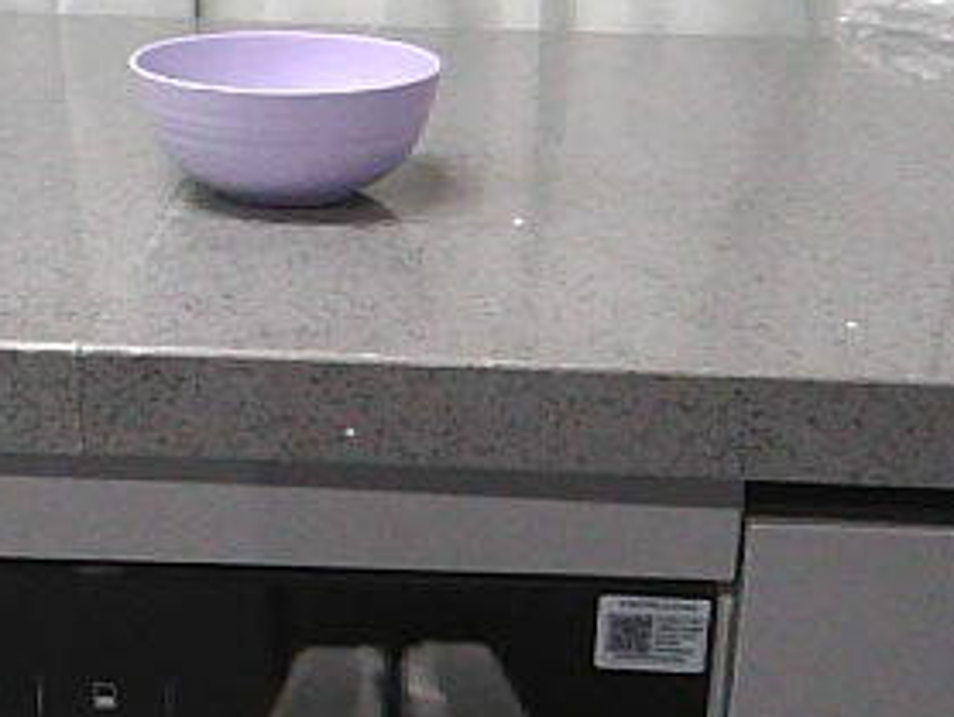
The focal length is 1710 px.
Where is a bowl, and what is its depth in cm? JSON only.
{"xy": [283, 118], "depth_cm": 67.2}
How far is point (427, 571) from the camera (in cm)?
60.5
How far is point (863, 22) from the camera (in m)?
1.153
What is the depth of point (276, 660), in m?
0.622
